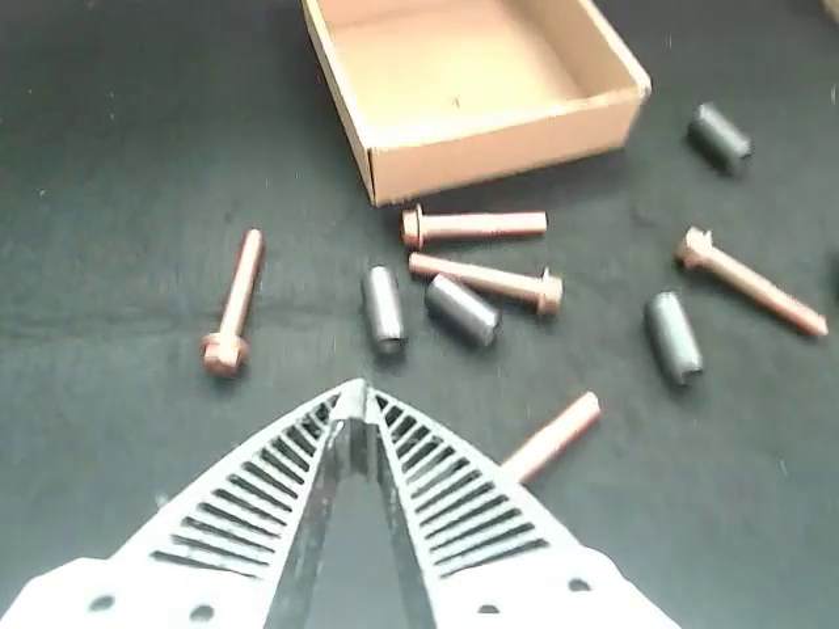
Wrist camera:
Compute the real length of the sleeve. 40mm.
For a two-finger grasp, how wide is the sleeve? 15mm.
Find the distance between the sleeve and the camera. 262mm.
